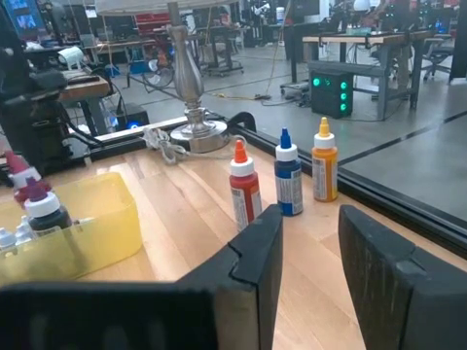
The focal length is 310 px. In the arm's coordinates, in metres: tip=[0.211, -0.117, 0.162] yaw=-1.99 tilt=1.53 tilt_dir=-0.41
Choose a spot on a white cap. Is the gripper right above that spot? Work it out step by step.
White cap: pixel (41, 208)
Going straight down, the gripper lands: below the picture
Offset right in the picture: about -0.256 m
Offset up in the picture: about 0.182 m
Picture right, in the arm's axes = (cos(yaw), sin(yaw)) = (cos(-1.99), sin(-1.99)) = (-0.407, -0.913)
Picture up, in the arm's axes = (-sin(yaw), cos(yaw)) = (0.913, -0.407)
Move = offset right * picture right + offset up * picture up = -0.256 * (-0.407, -0.913) + 0.182 * (0.913, -0.407) = (0.270, 0.160) m
New position = tip + move = (0.211, -0.117) + (0.270, 0.160) = (0.481, 0.043) m
Length of the move = sqrt(0.270^2 + 0.160^2) = 0.314 m
Lined up (within 0.02 m)? 0.314 >= 0.02, so no
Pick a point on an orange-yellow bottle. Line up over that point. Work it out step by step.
Orange-yellow bottle: pixel (324, 150)
Going straight down, the gripper lands: below the picture
Offset right in the picture: about 0.047 m
Offset up in the picture: about 0.312 m
Picture right, in the arm's axes = (cos(yaw), sin(yaw)) = (cos(-1.99), sin(-1.99)) = (-0.407, -0.913)
Picture up, in the arm's axes = (-sin(yaw), cos(yaw)) = (0.913, -0.407)
Move = offset right * picture right + offset up * picture up = 0.047 * (-0.407, -0.913) + 0.312 * (0.913, -0.407) = (0.266, -0.170) m
New position = tip + move = (0.211, -0.117) + (0.266, -0.170) = (0.477, -0.287) m
Length of the move = sqrt(0.266^2 + (-0.170)^2) = 0.316 m
Already lined up (within 0.02 m)? 0.316 >= 0.02, so no
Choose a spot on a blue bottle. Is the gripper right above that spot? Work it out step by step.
Blue bottle: pixel (288, 165)
Going straight down, the gripper lands: below the picture
Offset right in the picture: about -0.003 m
Offset up in the picture: about 0.278 m
Picture right, in the arm's axes = (cos(yaw), sin(yaw)) = (cos(-1.99), sin(-1.99)) = (-0.407, -0.913)
Picture up, in the arm's axes = (-sin(yaw), cos(yaw)) = (0.913, -0.407)
Move = offset right * picture right + offset up * picture up = -0.003 * (-0.407, -0.913) + 0.278 * (0.913, -0.407) = (0.255, -0.110) m
New position = tip + move = (0.211, -0.117) + (0.255, -0.110) = (0.466, -0.227) m
Length of the move = sqrt(0.255^2 + (-0.110)^2) = 0.278 m
Lined up (within 0.02 m)? 0.278 >= 0.02, so no
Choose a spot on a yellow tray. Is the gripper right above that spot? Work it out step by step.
Yellow tray: pixel (82, 248)
Going straight down, the gripper lands: below the picture
Offset right in the picture: about -0.230 m
Offset up in the picture: about 0.182 m
Picture right, in the arm's axes = (cos(yaw), sin(yaw)) = (cos(-1.99), sin(-1.99)) = (-0.407, -0.913)
Picture up, in the arm's axes = (-sin(yaw), cos(yaw)) = (0.913, -0.407)
Move = offset right * picture right + offset up * picture up = -0.230 * (-0.407, -0.913) + 0.182 * (0.913, -0.407) = (0.260, 0.136) m
New position = tip + move = (0.211, -0.117) + (0.260, 0.136) = (0.471, 0.019) m
Length of the move = sqrt(0.260^2 + 0.136^2) = 0.293 m
Lined up (within 0.02 m)? 0.293 >= 0.02, so no
